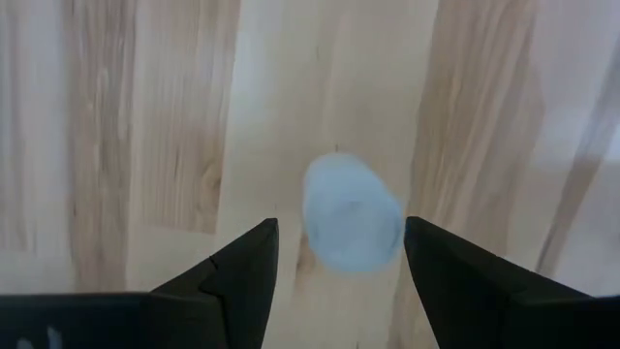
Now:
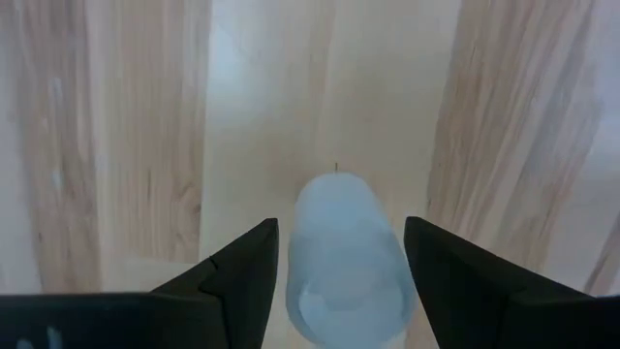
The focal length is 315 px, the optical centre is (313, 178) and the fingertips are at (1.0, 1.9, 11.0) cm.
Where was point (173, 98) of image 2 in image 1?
[203, 89]
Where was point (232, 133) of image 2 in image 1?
[250, 121]
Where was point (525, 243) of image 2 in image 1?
[492, 214]
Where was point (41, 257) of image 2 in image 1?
[73, 229]
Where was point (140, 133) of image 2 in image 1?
[173, 118]
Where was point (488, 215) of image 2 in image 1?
[461, 190]
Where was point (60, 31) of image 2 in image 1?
[113, 27]
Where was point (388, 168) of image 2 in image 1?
[379, 149]
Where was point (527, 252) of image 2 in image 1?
[494, 221]
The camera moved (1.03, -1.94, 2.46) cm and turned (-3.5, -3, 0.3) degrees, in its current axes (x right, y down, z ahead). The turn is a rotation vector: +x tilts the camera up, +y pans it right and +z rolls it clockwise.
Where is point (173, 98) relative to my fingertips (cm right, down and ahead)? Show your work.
Same point in image 1: (203, 89)
Lens distortion: small
Corrected for the turn = (203, 89) rotated by (3.5, 3, -0.3) degrees = (219, 70)
Parallax in x = 219 − 173 = 46 px
Pixels from centre = 219 − 313 = -94 px
Depth = (focal length × move right − pixels from centre × move ahead) ÷ parallax = (315 × 1.03 − (-94) × 2.46) ÷ 46 = (324.45 − (-231.24)) ÷ 46 = 555.69 ÷ 46 = 12.1 cm
Right of the camera = (x − centre x) × depth ÷ focal length = (173 − 313) × 12.1 ÷ 315 = -5.4 cm
Down from the camera = (y − centre y) × depth ÷ focal length = (98 − 178) × 12.1 ÷ 315 = -3.1 cm
Offset = (right, down, depth) − fingertips = (-5.4, -3.1, 12.1) − (1.0, 1.9, 11.0) = (-6.4, -5.0, 1.1) cm
Is that point where the fingertips would close? no
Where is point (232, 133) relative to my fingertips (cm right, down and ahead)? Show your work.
Same point in image 1: (250, 121)
Lens distortion: small
Corrected for the turn = (250, 121) rotated by (3.5, 3, -0.3) degrees = (266, 102)
Parallax in x = 266 − 232 = 34 px
Pixels from centre = 266 − 313 = -47 px
Depth = (focal length × move right − pixels from centre × move ahead) ÷ parallax = (315 × 1.03 − (-47) × 2.46) ÷ 34 = (324.45 − (-115.62)) ÷ 34 = 440.07 ÷ 34 = 12.9 cm
Right of the camera = (x − centre x) × depth ÷ focal length = (232 − 313) × 12.9 ÷ 315 = -3.3 cm
Down from the camera = (y − centre y) × depth ÷ focal length = (133 − 178) × 12.9 ÷ 315 = -1.8 cm
Offset = (right, down, depth) − fingertips = (-3.3, -1.8, 12.9) − (1.0, 1.9, 11.0) = (-4.3, -3.7, 1.9) cm
Is that point where the fingertips would close? no
